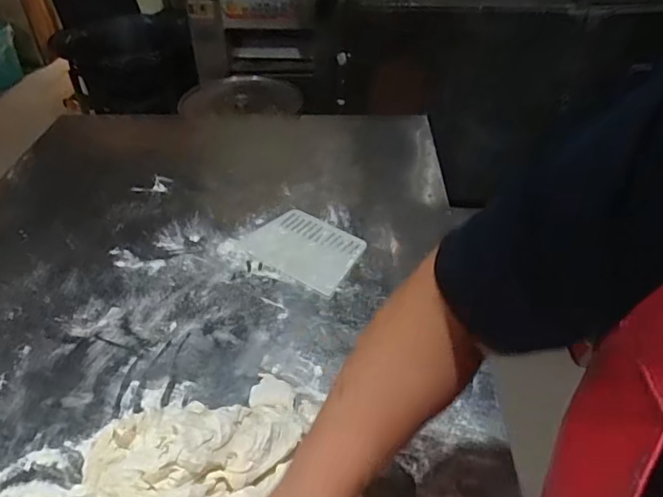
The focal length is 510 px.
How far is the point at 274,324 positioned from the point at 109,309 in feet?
0.699

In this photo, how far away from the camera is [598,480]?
0.706 feet

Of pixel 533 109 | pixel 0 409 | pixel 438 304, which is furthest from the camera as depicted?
pixel 533 109

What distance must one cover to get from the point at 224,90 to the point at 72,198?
3.194 ft

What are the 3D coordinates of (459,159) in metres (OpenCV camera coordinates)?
(0.322, -0.227, 1.302)

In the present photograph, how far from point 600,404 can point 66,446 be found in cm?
48.7

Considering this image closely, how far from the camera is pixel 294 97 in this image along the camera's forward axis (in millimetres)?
1603

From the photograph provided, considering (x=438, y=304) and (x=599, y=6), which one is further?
(x=599, y=6)

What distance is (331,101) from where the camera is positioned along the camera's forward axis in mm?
1591

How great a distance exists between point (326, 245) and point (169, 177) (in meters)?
0.313

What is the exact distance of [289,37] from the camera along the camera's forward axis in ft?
5.379

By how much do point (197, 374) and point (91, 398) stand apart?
0.114 m

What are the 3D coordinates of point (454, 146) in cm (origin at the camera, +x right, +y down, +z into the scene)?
(30.6, -25.6, 128.5)

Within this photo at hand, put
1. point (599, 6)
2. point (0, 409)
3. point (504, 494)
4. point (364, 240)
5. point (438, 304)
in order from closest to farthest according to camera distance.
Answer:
point (438, 304) < point (504, 494) < point (0, 409) < point (364, 240) < point (599, 6)

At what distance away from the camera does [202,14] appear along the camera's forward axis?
1.507 meters

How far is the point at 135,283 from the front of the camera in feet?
2.174

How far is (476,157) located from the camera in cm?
130.1

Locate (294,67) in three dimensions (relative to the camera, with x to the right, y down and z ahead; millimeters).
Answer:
(-127, -607, 1692)

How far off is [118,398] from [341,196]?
44.9cm

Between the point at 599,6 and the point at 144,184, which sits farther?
the point at 599,6

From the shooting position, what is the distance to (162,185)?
2.700 feet

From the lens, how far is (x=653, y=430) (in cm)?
19.4

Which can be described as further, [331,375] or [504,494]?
[331,375]
